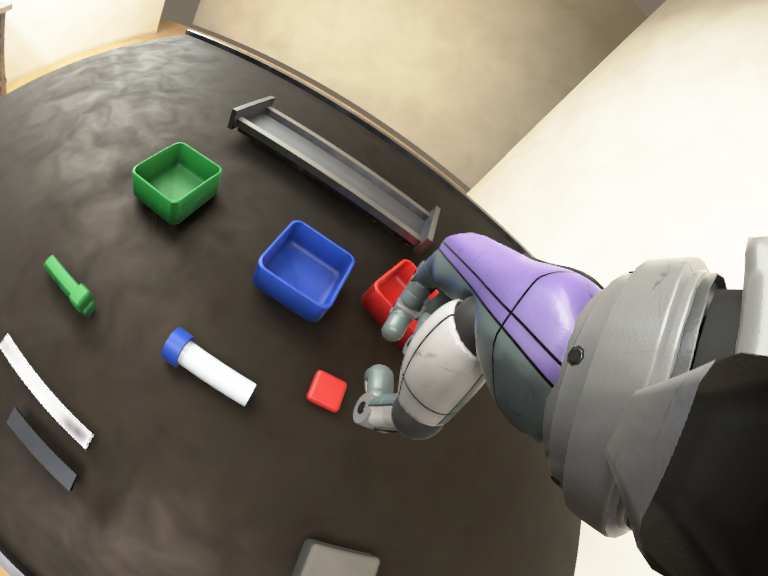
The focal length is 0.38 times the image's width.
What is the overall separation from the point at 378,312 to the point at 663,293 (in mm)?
272

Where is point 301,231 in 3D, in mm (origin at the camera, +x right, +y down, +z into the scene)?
(-84, -57, 286)

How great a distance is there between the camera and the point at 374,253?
364mm

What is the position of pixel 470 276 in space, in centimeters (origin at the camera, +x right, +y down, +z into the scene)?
(2.9, -0.4, 9.6)

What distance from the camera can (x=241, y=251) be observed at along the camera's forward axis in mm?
262

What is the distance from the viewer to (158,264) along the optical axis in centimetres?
20.6

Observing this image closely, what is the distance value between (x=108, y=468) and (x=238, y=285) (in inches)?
7.61

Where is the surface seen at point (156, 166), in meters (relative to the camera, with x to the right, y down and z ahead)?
(-0.241, -0.129, 0.227)

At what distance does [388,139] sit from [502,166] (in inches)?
73.29

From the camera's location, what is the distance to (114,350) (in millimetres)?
153

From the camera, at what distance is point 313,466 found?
0.198m

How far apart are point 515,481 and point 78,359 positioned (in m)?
0.469

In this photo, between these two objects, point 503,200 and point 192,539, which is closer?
point 192,539

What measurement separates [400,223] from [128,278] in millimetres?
311

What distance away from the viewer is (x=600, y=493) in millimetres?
30

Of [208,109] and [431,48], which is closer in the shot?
[208,109]

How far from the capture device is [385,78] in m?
2.559

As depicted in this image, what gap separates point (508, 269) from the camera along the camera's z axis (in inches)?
3.15

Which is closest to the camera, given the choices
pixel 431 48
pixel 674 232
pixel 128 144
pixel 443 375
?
pixel 443 375

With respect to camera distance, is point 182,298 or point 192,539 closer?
point 192,539

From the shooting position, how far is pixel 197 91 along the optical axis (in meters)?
0.344

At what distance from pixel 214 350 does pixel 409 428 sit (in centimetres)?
17.7

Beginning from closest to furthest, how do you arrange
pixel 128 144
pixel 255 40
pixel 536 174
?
pixel 128 144
pixel 536 174
pixel 255 40
